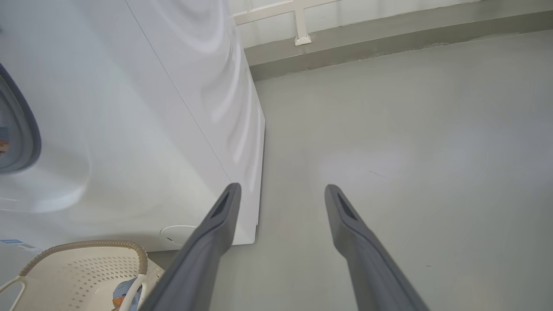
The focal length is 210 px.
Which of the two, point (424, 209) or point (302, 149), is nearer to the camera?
point (424, 209)

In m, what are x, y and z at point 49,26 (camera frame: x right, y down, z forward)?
(-0.136, -0.077, 0.118)

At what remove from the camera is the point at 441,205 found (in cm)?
34.0

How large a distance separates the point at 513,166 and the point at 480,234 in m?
0.16

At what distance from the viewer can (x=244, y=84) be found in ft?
1.34

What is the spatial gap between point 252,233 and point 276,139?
0.25 m

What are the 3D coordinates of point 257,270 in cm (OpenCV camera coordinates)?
(-3.0, 18.7, 34.2)

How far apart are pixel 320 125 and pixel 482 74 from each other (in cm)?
43.0

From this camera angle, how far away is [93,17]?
0.12m

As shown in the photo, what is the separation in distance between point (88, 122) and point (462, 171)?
20.82 inches

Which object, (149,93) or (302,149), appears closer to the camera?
(149,93)

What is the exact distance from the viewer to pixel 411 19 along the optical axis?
667 mm

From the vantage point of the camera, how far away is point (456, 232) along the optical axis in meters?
0.31

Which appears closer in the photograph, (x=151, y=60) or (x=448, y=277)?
(x=151, y=60)

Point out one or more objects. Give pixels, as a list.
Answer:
- grey door gasket (26, 134)

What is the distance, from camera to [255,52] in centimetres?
73.6

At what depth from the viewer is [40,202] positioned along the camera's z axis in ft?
0.87

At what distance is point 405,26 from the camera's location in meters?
0.64
